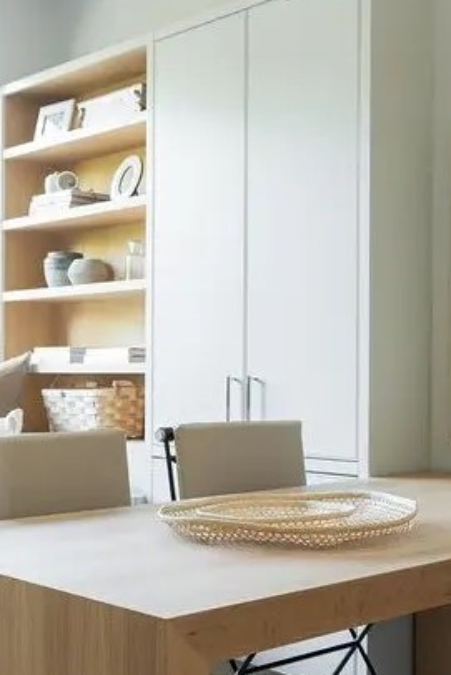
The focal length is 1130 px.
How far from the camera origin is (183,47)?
3883mm

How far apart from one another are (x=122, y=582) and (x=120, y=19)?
3428 mm

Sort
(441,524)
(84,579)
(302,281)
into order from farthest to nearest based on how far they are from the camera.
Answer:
(302,281), (441,524), (84,579)

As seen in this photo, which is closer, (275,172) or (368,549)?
(368,549)

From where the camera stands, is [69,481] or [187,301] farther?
[187,301]

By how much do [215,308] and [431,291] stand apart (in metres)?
0.73

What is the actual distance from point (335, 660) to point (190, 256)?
141cm

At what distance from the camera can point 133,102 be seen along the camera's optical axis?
14.1 ft

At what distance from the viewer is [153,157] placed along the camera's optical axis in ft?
13.2

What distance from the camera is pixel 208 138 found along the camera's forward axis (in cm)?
378

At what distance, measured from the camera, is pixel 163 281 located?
3965 mm

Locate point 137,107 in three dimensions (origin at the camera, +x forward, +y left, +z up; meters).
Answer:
(4.26, 0.33, 0.87)

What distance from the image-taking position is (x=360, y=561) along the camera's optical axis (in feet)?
6.02

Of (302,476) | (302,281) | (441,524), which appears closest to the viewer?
(441,524)

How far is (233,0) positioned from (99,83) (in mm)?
1004

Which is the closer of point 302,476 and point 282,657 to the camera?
point 302,476

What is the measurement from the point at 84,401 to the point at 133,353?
316mm

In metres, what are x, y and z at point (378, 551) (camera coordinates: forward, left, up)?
(1.93, -0.26, -0.36)

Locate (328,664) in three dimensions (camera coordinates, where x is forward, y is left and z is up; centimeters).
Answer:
(326, -30, -94)

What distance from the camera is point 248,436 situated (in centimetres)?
276

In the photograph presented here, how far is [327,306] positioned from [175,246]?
777 millimetres

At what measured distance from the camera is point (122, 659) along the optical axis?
1.50 m

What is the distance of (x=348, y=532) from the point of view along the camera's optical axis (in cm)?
196
